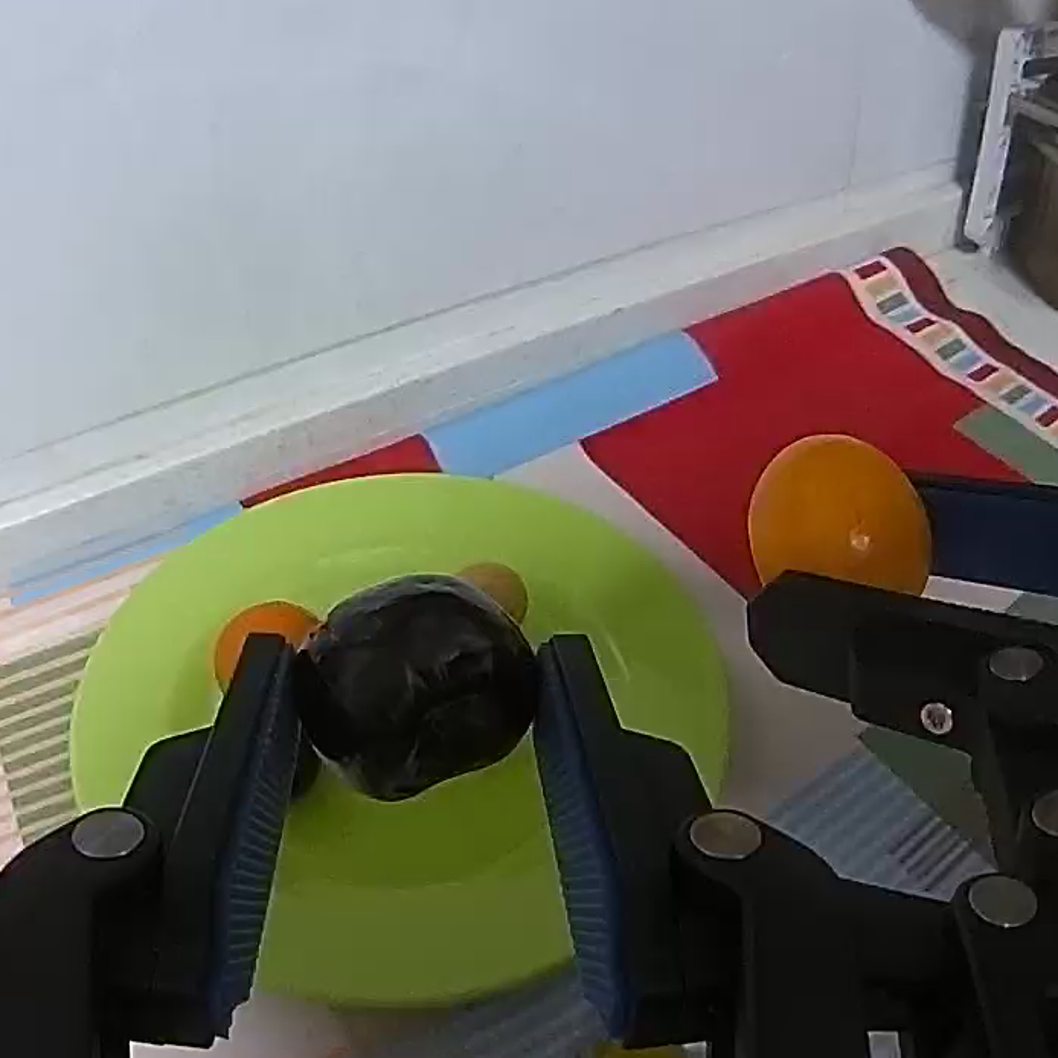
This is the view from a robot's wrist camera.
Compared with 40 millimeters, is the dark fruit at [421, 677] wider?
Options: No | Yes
No
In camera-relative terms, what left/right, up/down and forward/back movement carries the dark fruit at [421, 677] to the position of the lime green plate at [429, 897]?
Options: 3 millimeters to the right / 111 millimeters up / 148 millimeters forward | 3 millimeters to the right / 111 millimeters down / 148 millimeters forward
3 millimeters to the right / 111 millimeters down / 148 millimeters forward
